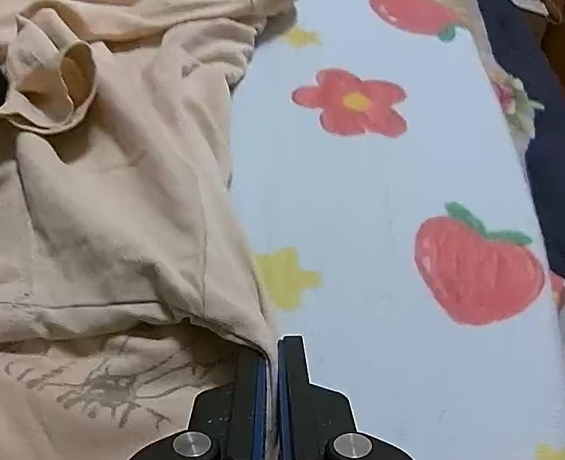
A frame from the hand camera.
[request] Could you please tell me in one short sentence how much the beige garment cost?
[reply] I'm sorry, but the photo can't show what the garment cost.
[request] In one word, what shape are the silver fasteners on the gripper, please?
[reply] Round
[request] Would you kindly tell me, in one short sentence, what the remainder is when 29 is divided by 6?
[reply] The remainder is 5.
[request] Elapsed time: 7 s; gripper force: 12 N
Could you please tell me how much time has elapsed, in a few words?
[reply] 7 s have elapsed.
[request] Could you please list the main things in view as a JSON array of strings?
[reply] ["beige garment", "white surface with printed fruit and flowers", "black gripper jaws", "floral fabric", "dark fabric"]
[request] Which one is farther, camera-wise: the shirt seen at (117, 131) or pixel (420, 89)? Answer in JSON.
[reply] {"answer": "pixel (420, 89)"}
